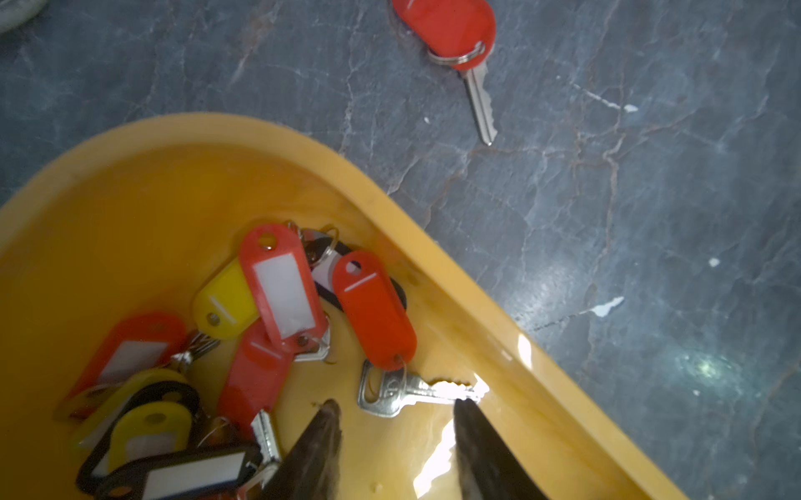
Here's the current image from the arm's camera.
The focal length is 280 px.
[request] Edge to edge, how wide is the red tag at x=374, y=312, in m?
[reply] 0.022 meters
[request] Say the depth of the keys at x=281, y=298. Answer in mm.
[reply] 104 millimeters
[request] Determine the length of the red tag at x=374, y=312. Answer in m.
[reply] 0.048 meters
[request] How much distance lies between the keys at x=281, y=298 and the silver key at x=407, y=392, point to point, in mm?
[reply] 64 millimeters
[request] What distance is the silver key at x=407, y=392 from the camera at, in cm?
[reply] 11.9 centimeters
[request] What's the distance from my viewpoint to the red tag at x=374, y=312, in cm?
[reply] 11.2 centimeters
